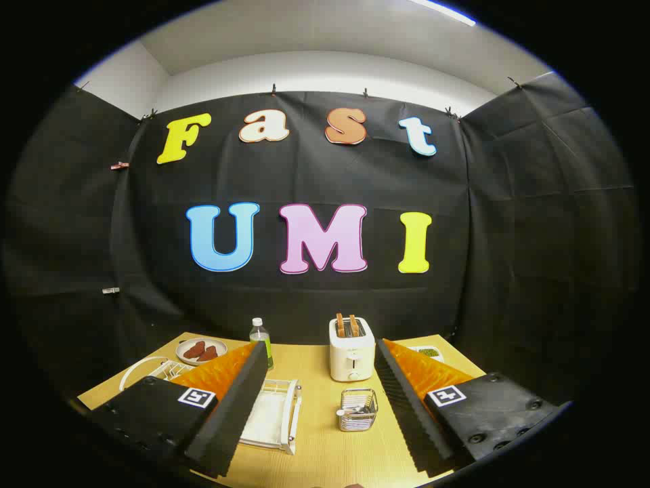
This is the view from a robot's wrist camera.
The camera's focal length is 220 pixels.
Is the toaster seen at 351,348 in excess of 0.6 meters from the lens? no
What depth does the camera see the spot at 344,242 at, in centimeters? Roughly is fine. 86 centimeters
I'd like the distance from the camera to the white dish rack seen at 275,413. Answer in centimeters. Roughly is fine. 35 centimeters
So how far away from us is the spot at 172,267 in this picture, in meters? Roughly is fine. 0.78 meters
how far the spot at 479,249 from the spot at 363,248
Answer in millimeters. 599 millimeters
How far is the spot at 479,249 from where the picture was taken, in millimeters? 893 millimeters
